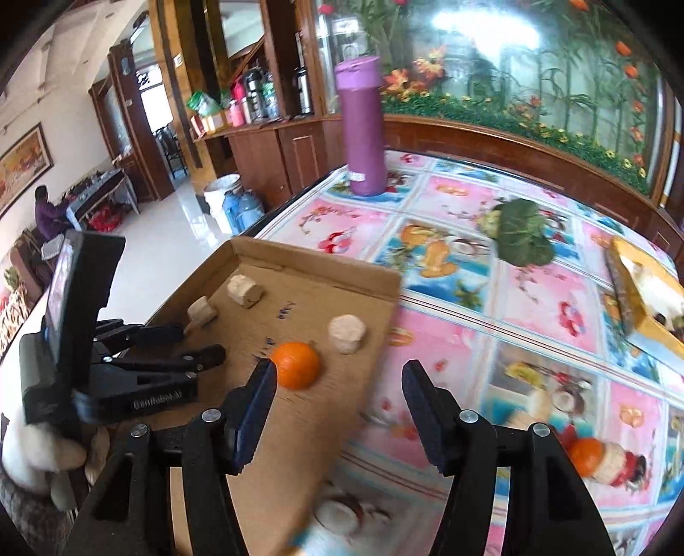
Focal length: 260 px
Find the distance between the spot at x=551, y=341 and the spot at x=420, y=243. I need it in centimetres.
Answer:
About 18.5cm apart.
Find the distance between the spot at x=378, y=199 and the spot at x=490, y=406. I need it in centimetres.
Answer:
About 32.4cm apart.
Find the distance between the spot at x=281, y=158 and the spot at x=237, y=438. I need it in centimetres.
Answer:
About 145.8cm apart.
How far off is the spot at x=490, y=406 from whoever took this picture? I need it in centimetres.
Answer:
Around 16.2cm.
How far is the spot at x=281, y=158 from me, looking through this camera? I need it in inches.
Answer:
It's about 49.8in away.
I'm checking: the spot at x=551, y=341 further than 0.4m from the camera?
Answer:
no
